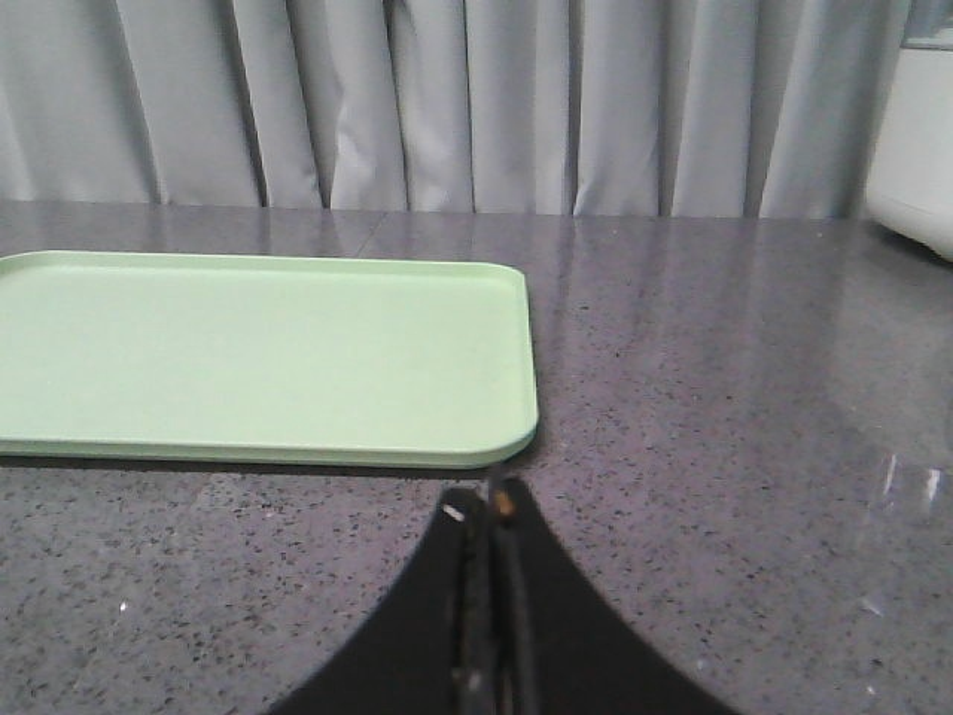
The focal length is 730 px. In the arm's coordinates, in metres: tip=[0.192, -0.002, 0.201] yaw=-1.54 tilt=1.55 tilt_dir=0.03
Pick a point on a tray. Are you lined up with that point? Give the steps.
Tray: at (143, 356)
Going straight down, the gripper lands: below the image
Offset right in the image ≈ -0.185 m
Offset up in the image ≈ 0.274 m
Image right, in the arm's axes = (cos(yaw), sin(yaw)) = (cos(-1.54), sin(-1.54)) = (0.031, -1.000)
Image up, in the arm's axes = (-sin(yaw), cos(yaw)) = (1.000, 0.031)
Move = offset right × image right + offset up × image up = -0.185 × (0.031, -1.000) + 0.274 × (1.000, 0.031) = (0.268, 0.193) m
New position = tip + move = (0.192, -0.002) + (0.268, 0.193) = (0.460, 0.191) m
Distance to move = √(0.268² + 0.193²) = 0.330 m
Lined up (within 0.02 m)? 0.330 ≥ 0.02, so no
